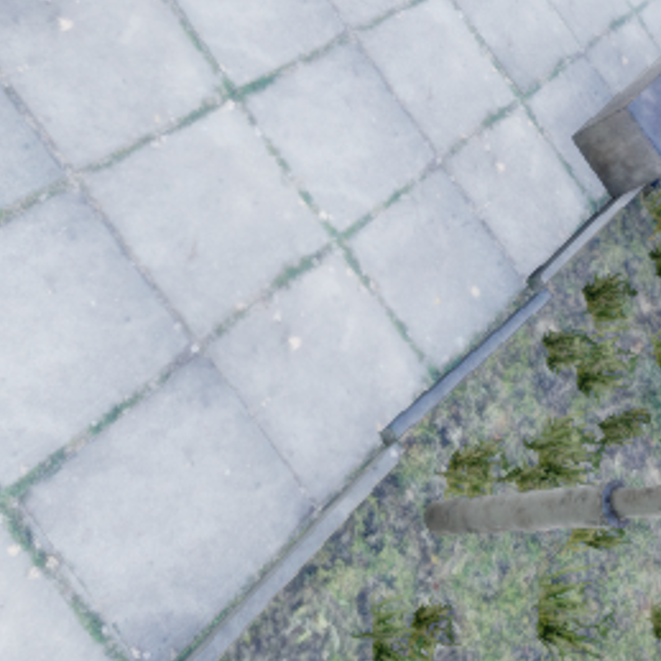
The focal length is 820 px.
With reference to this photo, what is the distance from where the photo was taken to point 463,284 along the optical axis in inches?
199

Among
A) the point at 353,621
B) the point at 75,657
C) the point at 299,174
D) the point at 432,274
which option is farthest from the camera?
the point at 432,274

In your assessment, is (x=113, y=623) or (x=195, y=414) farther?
(x=195, y=414)

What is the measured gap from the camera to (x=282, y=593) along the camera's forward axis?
4205 mm

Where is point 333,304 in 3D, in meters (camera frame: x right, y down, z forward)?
(0.03, -0.17, 4.60)

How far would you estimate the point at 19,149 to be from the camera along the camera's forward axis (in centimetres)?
397

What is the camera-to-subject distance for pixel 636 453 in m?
5.47

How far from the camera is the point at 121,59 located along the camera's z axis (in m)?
4.27

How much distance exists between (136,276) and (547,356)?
8.57 ft

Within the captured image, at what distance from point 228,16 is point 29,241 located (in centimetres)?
168

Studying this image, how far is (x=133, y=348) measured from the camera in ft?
13.4

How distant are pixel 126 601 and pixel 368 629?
1.19 m

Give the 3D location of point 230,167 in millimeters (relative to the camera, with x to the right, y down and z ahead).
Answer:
(-525, -906, 4459)

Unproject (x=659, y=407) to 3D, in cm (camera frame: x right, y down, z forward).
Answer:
(231, 51, 567)

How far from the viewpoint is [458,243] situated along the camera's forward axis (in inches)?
201

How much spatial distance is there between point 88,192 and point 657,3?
5.49m

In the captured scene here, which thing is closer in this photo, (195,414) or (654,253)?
(195,414)

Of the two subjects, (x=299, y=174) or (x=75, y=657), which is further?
(x=299, y=174)

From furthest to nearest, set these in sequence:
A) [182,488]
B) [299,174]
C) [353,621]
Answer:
[299,174], [353,621], [182,488]

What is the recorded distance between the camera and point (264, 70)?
15.3 ft

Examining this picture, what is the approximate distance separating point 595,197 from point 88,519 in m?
3.93

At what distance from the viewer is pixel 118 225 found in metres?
4.13

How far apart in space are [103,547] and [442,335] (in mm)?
2070
